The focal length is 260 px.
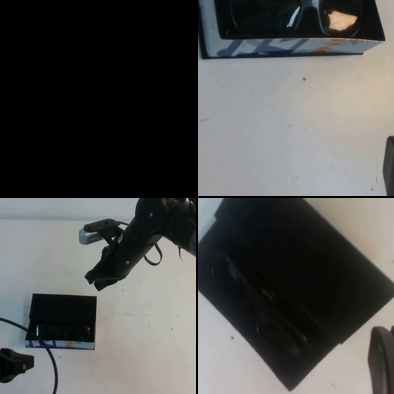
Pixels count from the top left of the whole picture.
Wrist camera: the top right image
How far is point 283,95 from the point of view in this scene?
224mm

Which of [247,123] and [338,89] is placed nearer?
[247,123]

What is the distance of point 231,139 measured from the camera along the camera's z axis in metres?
0.19

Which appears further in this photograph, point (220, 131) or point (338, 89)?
point (338, 89)

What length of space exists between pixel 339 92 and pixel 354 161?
6.9 centimetres

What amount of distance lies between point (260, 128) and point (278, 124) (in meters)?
0.02

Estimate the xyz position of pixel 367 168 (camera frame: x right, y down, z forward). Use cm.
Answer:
(7.1, 7.0, 25.3)

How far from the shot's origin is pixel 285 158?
21.2 centimetres

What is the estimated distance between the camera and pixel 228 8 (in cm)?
18.6

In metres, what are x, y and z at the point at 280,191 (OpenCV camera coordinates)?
(-0.012, 0.073, 0.203)

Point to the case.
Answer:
(288,45)

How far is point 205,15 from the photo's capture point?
200 mm

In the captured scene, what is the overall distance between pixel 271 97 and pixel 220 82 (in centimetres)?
4.2

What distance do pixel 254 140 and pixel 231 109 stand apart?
0.03m

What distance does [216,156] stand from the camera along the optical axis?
188mm

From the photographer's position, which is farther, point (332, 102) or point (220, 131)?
point (332, 102)

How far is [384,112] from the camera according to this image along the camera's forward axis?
279mm

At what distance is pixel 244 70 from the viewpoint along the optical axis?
22.0 centimetres
